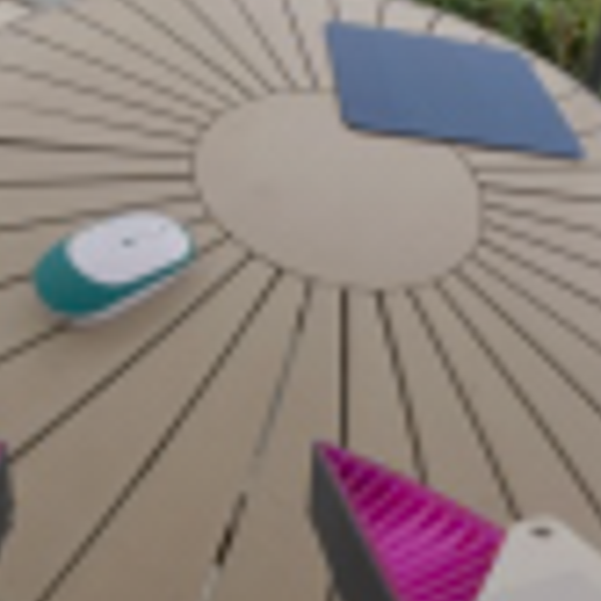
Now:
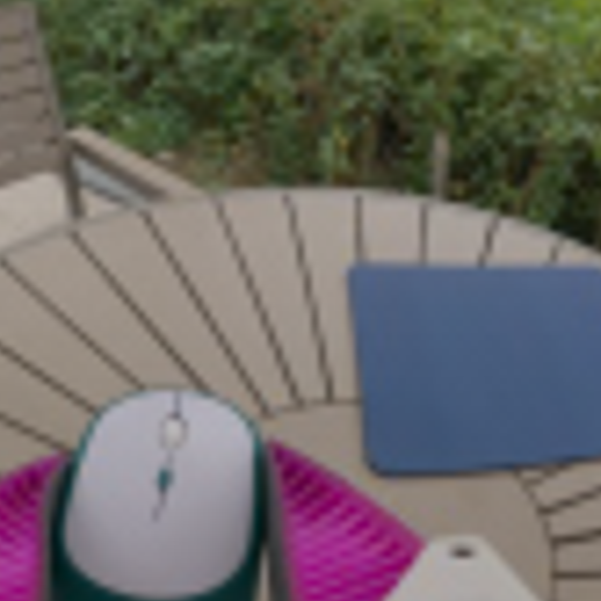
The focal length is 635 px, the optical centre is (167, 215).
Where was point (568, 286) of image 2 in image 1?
[492, 56]
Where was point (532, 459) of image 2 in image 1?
[463, 137]
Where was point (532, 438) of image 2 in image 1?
[460, 126]
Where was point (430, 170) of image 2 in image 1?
hidden
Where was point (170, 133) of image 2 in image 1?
out of view
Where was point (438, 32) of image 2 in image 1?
out of view
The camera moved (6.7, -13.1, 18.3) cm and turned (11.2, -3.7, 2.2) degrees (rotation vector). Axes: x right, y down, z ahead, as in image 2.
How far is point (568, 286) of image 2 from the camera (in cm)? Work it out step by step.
In image 1: (492, 56)
Lens distortion: too large to triangulate
Estimated depth ≈ 46.1 cm
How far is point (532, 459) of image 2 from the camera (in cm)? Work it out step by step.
In image 1: (463, 137)
Lens distortion: too large to triangulate
Estimated depth ≈ 32.4 cm
